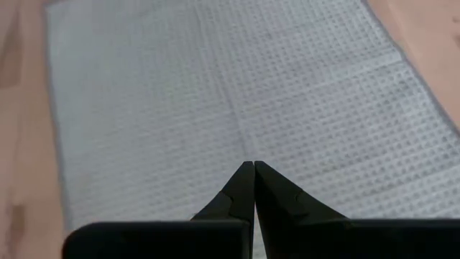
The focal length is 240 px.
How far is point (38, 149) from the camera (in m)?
0.22
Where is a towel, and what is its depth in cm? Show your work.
Pixel: (215, 93)
Opposite edges: (55, 115), (435, 103)
Apparent size = √((435 - 55)² + (115 - 103)²) = 380 px
True size ≈ 35.8 cm
Distance = focal length · true size / apparent size = 240 · 35.8 / 380 = 22.6 cm
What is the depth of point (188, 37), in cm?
24.6
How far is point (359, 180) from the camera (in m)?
0.19
